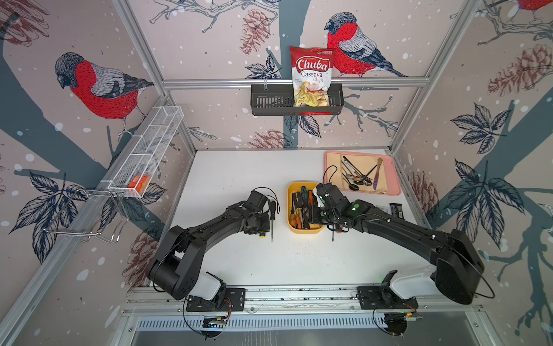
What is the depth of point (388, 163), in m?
1.158
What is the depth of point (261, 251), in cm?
86.2
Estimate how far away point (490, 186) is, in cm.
69.7
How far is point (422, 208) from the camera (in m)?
1.030
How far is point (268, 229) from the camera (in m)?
0.796
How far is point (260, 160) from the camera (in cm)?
118.6
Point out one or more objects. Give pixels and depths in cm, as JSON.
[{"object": "orange black large screwdriver", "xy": [340, 233], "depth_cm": 89.3}, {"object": "yellow storage box", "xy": [301, 195], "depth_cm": 99.6}, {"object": "black long screwdriver", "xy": [273, 209], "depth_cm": 94.9}, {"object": "green black screwdriver", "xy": [304, 199], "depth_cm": 98.0}, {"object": "beige tray liner", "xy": [350, 172], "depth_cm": 111.3}, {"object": "black spoon", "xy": [352, 187], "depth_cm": 103.7}]
